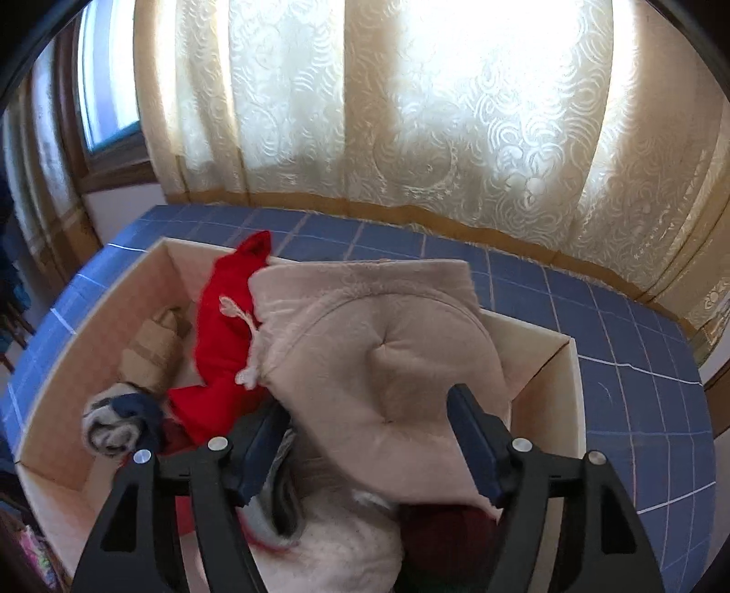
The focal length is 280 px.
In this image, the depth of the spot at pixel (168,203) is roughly 466 millimeters.
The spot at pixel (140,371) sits 176 millimeters from the camera.
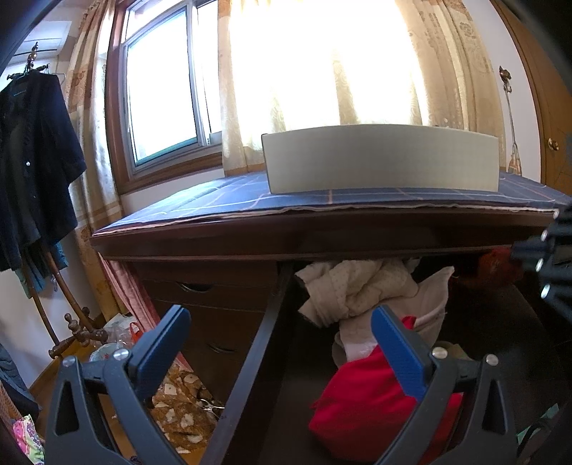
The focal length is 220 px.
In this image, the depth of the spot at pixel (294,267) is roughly 247 millimeters.
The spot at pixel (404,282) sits 215 millimeters from the camera.
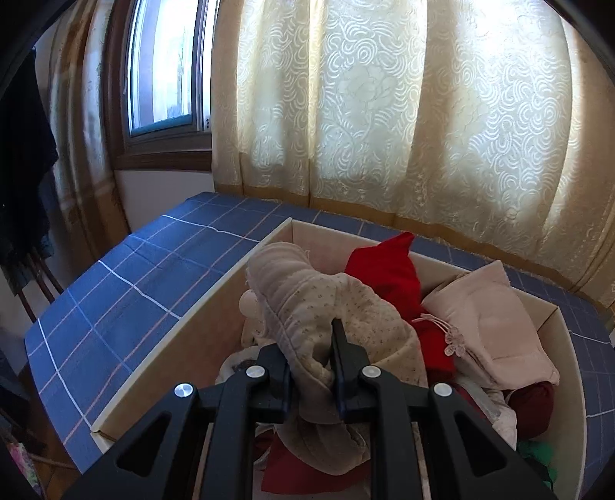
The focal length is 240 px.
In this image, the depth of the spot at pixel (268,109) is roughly 369 millimeters.
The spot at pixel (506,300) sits 173 millimeters from the camera.
